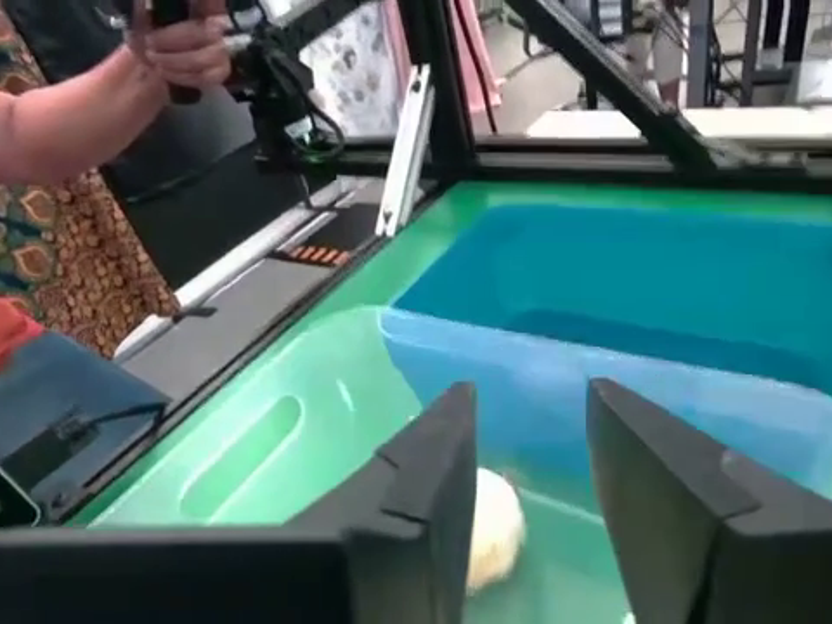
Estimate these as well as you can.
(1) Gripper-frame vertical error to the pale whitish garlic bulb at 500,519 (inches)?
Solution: Down by 3.4 inches.
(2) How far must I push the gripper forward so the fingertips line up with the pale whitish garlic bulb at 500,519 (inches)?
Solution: 2.8 inches.
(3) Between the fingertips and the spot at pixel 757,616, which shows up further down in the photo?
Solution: The spot at pixel 757,616.
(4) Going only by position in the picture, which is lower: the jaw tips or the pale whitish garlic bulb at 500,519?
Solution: The pale whitish garlic bulb at 500,519.
